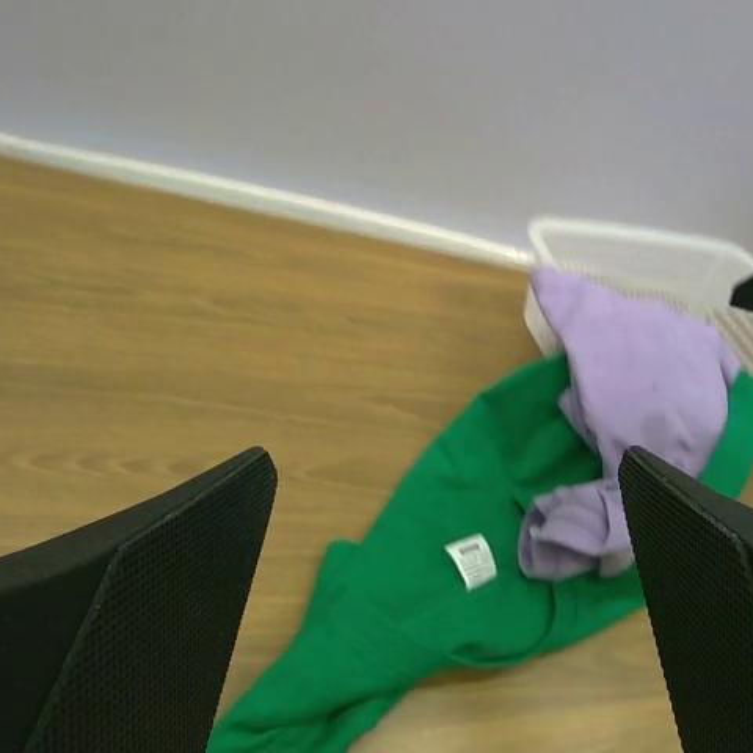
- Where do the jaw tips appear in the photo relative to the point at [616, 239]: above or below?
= below
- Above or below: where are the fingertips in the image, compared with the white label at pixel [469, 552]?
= above
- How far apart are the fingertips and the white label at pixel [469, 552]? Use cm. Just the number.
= 28.3
